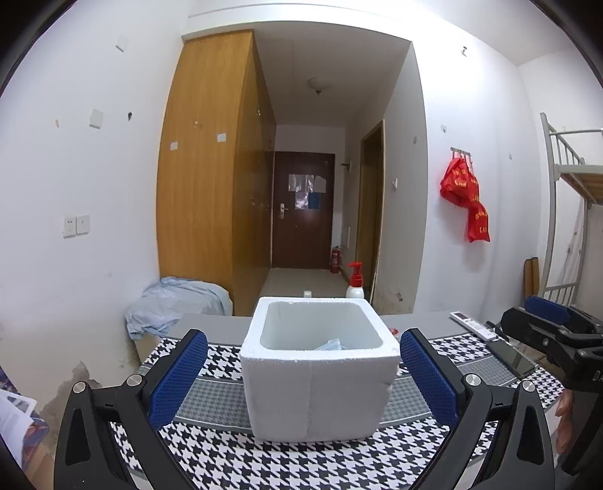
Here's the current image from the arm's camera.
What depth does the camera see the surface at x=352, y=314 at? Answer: 370 mm
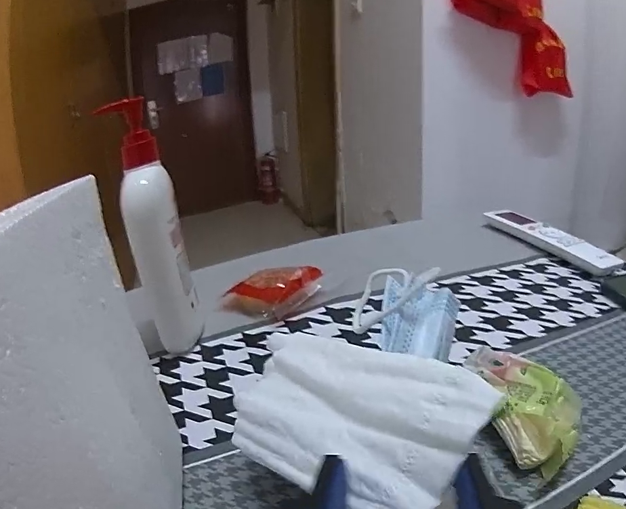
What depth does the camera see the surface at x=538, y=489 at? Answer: 159 mm
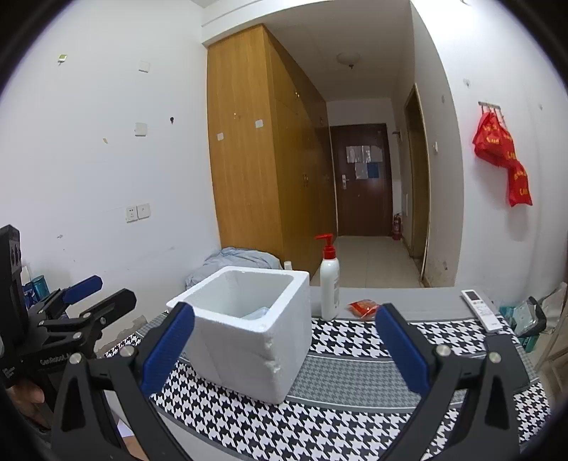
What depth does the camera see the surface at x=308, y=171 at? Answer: 2282 mm
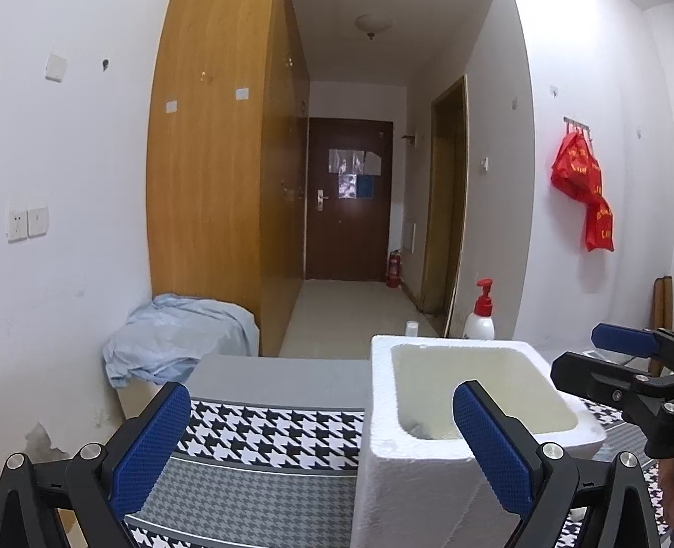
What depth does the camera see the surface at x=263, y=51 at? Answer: 1182 mm
